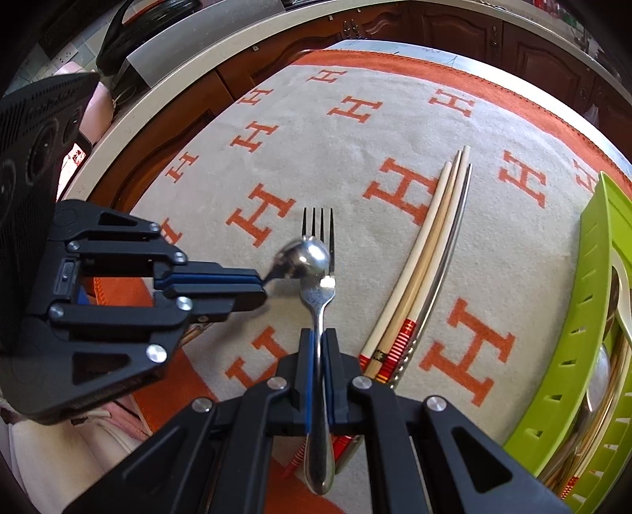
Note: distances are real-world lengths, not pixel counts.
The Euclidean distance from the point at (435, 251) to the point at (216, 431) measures 0.140 m.
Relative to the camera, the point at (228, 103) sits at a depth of 0.360 m.
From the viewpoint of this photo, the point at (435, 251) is 0.131 m away.
